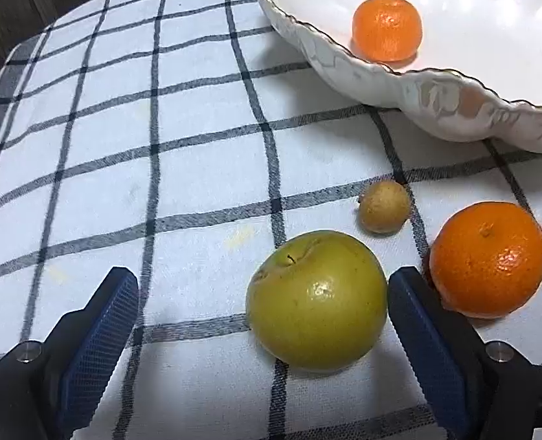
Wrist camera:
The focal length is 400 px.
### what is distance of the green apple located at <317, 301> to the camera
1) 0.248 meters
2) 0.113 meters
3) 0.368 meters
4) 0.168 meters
2)

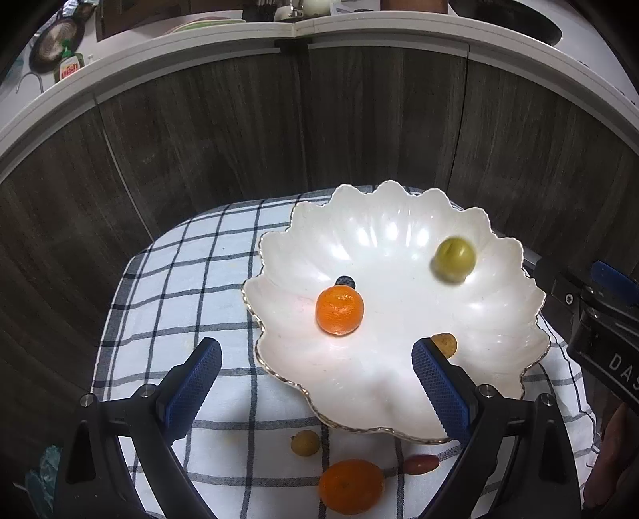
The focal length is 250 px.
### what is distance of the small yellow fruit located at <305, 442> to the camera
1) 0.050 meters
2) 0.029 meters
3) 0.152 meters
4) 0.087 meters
3)

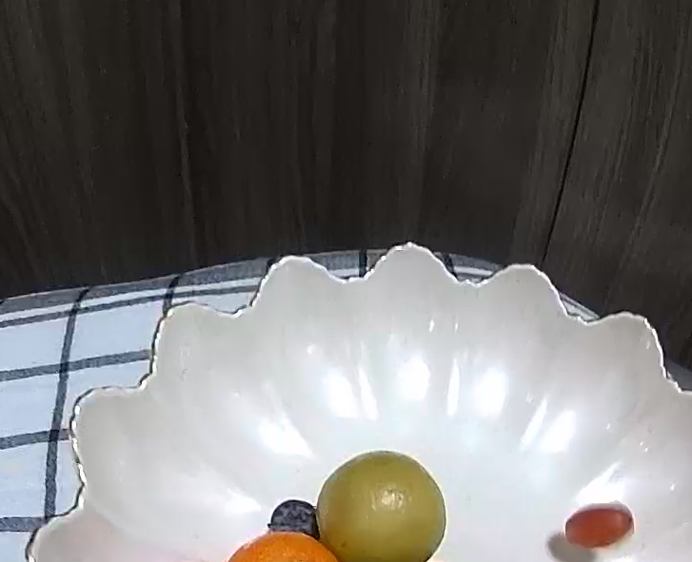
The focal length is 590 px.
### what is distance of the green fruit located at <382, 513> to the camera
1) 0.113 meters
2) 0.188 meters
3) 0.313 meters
2)

